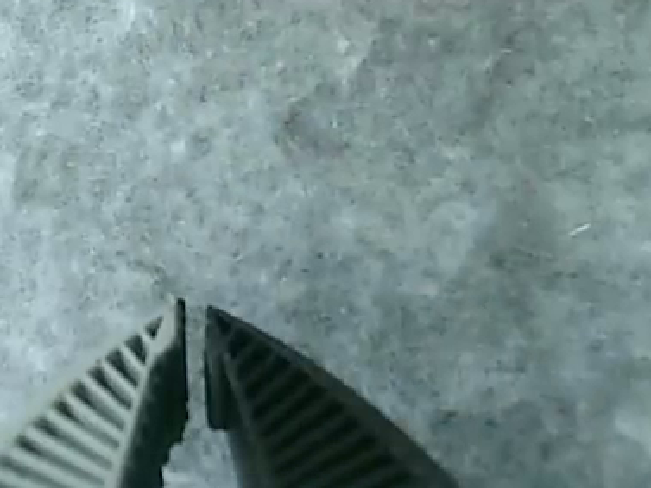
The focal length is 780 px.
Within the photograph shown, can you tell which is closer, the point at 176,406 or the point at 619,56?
the point at 176,406

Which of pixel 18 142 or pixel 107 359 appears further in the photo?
pixel 18 142

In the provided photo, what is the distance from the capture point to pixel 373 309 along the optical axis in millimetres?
161

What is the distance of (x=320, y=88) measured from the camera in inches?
6.74

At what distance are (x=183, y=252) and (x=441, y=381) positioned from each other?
0.06m

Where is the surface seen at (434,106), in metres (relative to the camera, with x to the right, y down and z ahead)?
(0.023, -0.030, 0.168)

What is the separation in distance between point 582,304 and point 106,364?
0.313 ft

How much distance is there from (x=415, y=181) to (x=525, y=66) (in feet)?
0.11

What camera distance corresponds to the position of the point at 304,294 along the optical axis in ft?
0.53

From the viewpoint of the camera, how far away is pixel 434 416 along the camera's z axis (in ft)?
0.51

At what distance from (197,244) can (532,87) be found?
7.6 cm

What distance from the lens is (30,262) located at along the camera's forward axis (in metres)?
0.16

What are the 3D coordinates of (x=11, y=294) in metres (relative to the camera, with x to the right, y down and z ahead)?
(-0.064, 0.010, 0.155)

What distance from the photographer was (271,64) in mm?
171

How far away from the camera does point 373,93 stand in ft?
0.56

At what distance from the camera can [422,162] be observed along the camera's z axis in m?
0.17

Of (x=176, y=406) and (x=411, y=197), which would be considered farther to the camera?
(x=411, y=197)

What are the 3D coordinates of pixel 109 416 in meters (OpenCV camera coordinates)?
(-0.028, 0.023, 0.101)

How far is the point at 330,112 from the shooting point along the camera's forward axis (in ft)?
0.56

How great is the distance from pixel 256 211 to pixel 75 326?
4.4 cm
